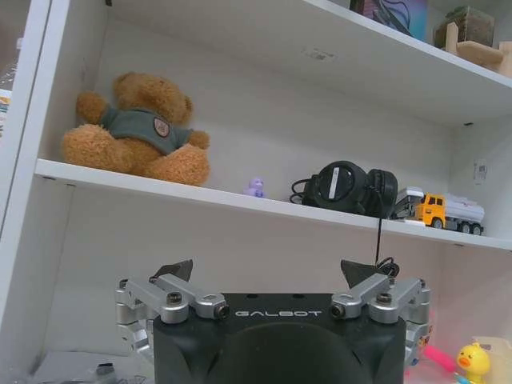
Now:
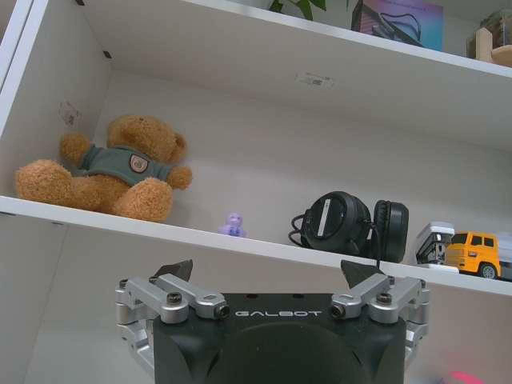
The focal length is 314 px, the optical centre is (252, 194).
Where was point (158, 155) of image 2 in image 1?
[173, 118]
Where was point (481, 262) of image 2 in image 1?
[433, 217]
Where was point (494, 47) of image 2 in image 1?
[458, 40]
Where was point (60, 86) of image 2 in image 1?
[80, 40]
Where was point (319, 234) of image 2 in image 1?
[330, 196]
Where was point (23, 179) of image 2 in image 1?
[76, 145]
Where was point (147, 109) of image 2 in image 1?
[150, 66]
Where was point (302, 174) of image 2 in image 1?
[296, 140]
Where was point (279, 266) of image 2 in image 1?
[276, 222]
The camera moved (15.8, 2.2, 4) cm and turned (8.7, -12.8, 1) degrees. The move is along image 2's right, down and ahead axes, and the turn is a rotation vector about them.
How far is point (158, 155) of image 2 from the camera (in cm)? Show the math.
Match in image 1: (173, 118)
Lens distortion: small
Corrected for the turn = (173, 118) rotated by (-8.7, 12.8, -1) degrees = (245, 169)
Parallax in x = 245 - 158 = 87 px
Pixels from centre = 245 - 252 = -7 px
Depth = (focal length * move right - pixels from centre * move ahead) / parallax = (314 * 15.8 - (-7) * 4) / 87 = (4961.2 - (-28)) / 87 = 4989.2 / 87 = 57.3 cm
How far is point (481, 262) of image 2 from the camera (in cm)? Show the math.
Match in image 1: (433, 217)
Lens distortion: small
Corrected for the turn = (433, 217) rotated by (-8.7, 12.8, -1) degrees = (550, 270)
Parallax in x = 550 - 481 = 69 px
Pixels from centre = 550 - 252 = 298 px
Depth = (focal length * move right - pixels from centre * move ahead) / parallax = (314 * 15.8 - 298 * 4) / 69 = (4961.2 - 1192) / 69 = 3769.2 / 69 = 54.6 cm
